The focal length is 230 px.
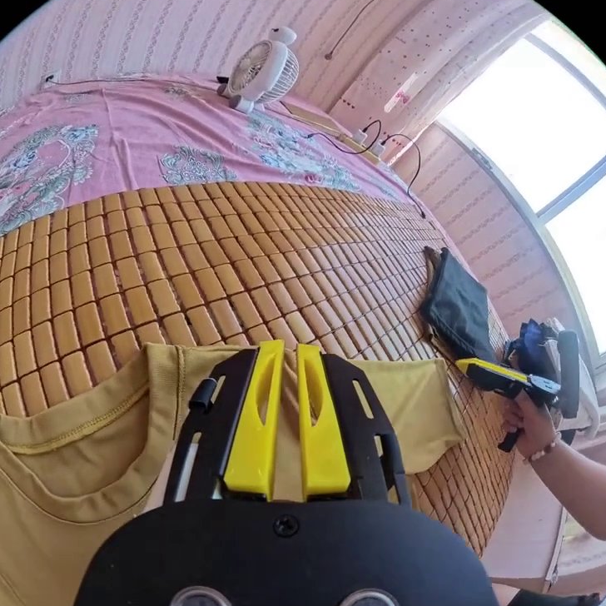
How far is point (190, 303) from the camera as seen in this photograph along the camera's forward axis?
0.198 meters

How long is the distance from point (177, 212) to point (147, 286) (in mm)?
111

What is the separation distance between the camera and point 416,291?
0.418m

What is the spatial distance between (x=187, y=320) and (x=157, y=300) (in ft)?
0.111

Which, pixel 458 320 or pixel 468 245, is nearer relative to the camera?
pixel 458 320

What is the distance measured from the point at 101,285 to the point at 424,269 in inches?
22.19

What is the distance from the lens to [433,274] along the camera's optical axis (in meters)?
0.474

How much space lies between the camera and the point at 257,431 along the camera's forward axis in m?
0.069

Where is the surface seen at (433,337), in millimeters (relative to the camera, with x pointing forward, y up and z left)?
(360, -52, -220)

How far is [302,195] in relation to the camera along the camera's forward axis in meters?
0.397

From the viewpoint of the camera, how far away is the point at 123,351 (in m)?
0.148

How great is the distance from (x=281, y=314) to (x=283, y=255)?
3.36 inches

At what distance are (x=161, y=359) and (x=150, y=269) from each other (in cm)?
9.9

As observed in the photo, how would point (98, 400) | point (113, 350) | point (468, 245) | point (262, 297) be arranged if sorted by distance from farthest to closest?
1. point (468, 245)
2. point (262, 297)
3. point (113, 350)
4. point (98, 400)

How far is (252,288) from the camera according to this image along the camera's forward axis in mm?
240

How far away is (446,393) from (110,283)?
0.456m

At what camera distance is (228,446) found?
2.43 inches

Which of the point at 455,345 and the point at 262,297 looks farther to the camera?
the point at 455,345

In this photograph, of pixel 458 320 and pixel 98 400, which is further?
pixel 458 320

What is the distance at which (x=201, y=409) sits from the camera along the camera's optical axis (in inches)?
2.90

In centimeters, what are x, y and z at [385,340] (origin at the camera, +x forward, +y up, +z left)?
(30.3, -4.7, -11.2)

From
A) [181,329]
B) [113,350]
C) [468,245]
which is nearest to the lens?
[113,350]

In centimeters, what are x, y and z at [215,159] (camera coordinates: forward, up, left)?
(34.3, 24.5, 14.1)
